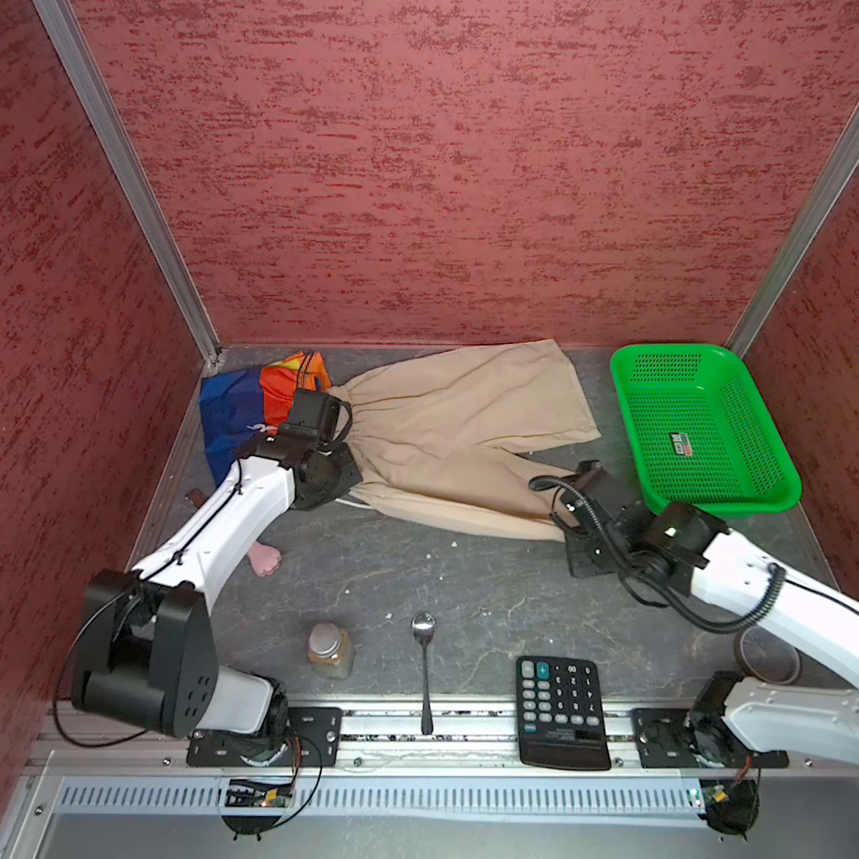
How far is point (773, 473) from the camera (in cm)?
96.1
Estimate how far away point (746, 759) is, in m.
0.738
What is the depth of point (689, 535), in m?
0.540
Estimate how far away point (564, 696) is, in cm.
77.2
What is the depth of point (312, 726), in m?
0.755
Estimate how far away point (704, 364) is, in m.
1.133
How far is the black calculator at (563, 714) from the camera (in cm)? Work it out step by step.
Actual span ≈ 11.9 cm
Opposite edges: (520, 714), (606, 714)
Span in the image = 606 − 520 = 86 px
Focal length ≈ 550 px
Depth = focal length × actual span / span in the image = 550 × 11.9 / 86 = 76.1 cm
